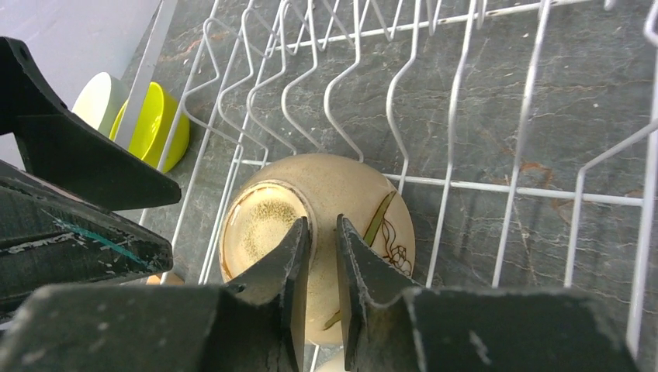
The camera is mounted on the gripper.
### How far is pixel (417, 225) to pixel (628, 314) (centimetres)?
10.8

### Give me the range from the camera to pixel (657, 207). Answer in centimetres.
15.7

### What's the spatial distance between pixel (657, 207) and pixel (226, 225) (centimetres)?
21.0

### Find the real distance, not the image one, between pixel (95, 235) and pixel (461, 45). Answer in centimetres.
24.1

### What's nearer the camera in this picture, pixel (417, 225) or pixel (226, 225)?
pixel (226, 225)

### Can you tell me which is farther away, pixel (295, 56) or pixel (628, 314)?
pixel (295, 56)

